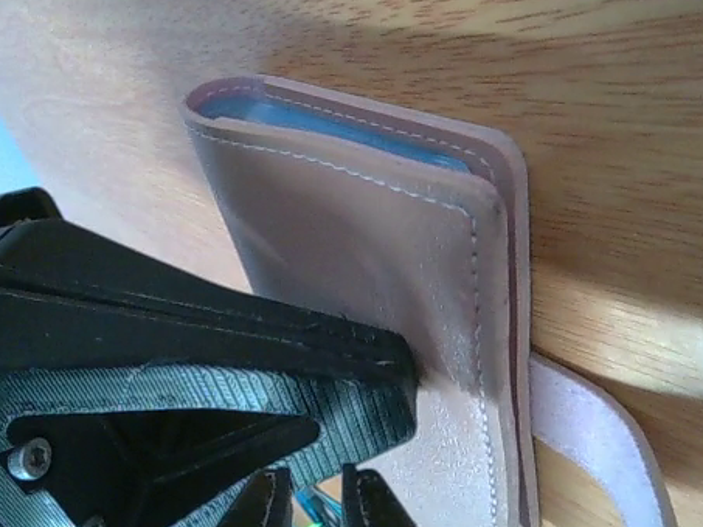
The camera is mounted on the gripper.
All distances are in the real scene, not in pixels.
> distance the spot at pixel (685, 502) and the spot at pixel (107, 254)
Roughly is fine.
4 inches
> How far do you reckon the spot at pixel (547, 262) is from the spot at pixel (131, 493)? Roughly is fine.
4 inches
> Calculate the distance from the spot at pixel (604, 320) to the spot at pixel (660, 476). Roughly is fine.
1 inch
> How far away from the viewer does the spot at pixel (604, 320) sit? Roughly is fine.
3 inches
